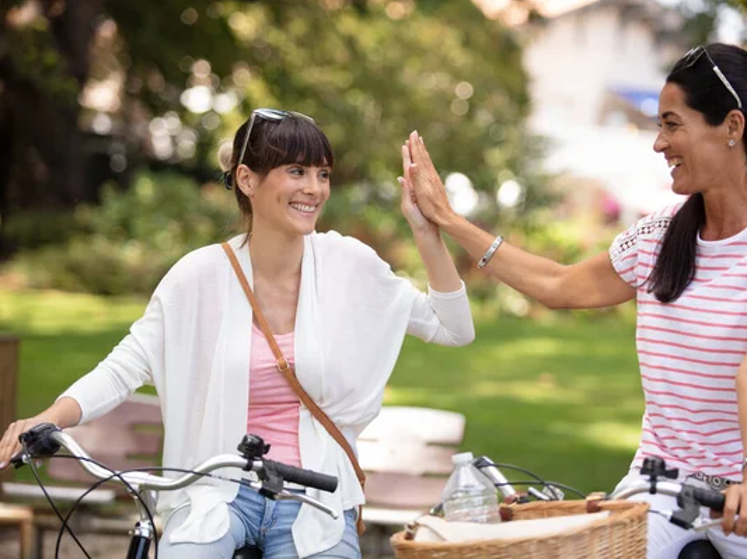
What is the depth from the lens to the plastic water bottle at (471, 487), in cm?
298.4
